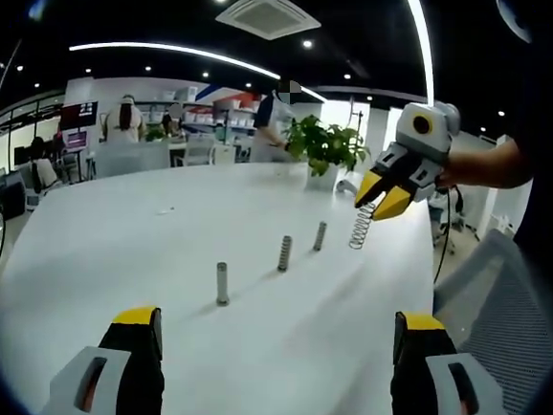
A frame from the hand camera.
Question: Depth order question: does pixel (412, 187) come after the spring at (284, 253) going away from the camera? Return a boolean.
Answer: false

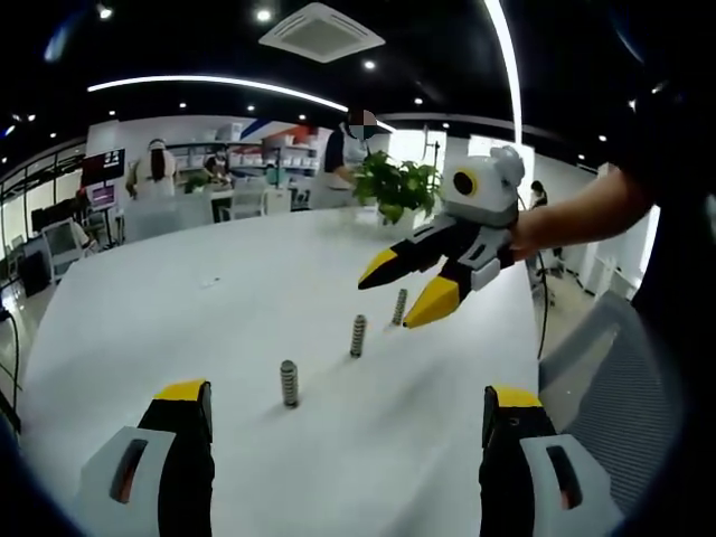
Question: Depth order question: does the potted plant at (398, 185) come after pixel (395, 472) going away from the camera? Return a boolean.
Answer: true

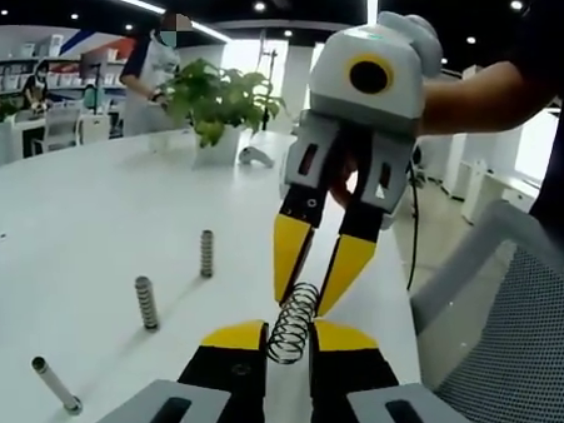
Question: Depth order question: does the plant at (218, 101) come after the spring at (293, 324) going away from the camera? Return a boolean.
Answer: true

